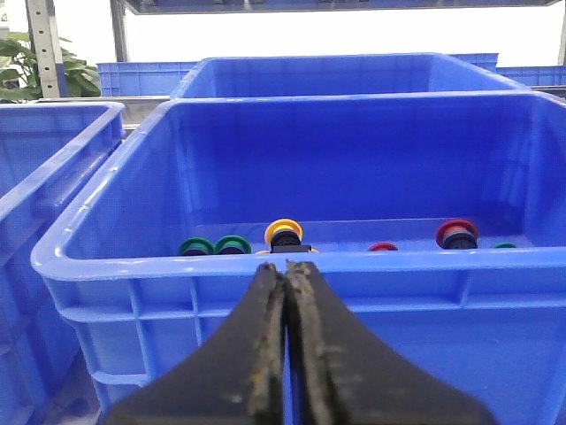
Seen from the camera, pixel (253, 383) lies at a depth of 6.2 cm.
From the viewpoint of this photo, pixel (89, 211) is 25.8 cm away.
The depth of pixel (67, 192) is 32.9 cm.
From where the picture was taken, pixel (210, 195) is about 53.0 cm away.
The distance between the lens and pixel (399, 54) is 78.7 cm.
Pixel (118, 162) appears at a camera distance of 32.3 cm.
